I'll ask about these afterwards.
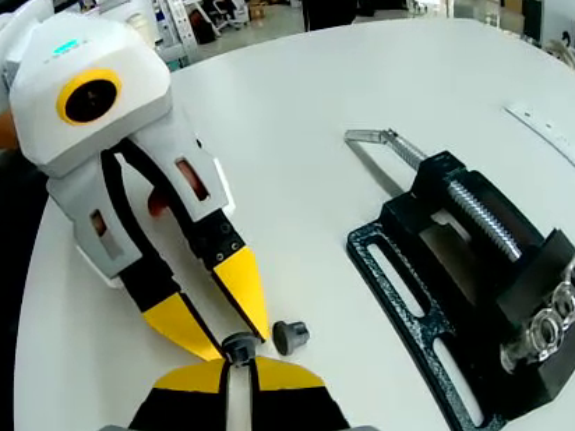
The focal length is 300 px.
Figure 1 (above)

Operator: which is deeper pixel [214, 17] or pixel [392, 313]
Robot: Pixel [214, 17].
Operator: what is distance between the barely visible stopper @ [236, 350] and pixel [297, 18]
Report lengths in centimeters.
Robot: 456.3 cm.
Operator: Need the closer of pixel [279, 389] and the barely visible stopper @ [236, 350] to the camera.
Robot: Pixel [279, 389].
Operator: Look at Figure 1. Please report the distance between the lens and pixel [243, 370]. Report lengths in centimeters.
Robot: 13.9 cm.
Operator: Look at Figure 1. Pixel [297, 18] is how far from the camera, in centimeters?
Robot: 362.5 cm.
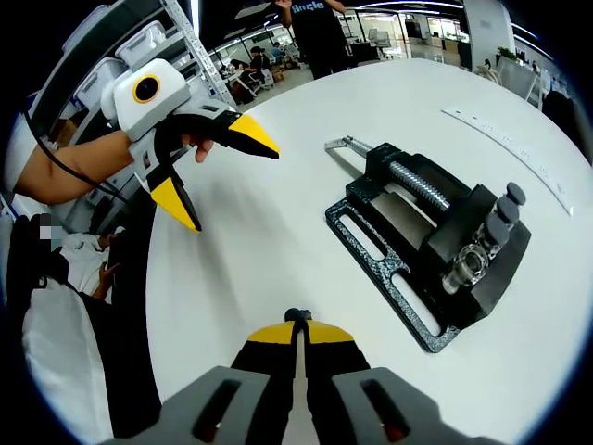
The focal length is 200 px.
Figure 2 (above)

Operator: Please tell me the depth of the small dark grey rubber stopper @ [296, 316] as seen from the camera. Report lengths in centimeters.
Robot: 12.7 cm.
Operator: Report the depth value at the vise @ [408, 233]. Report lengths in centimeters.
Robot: 12.2 cm.
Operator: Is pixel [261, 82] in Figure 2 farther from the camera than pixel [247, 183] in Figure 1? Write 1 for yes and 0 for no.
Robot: 1
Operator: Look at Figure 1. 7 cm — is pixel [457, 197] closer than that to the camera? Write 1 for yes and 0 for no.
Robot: 0
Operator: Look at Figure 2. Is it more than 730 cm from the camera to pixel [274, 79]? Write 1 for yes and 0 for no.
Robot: 0
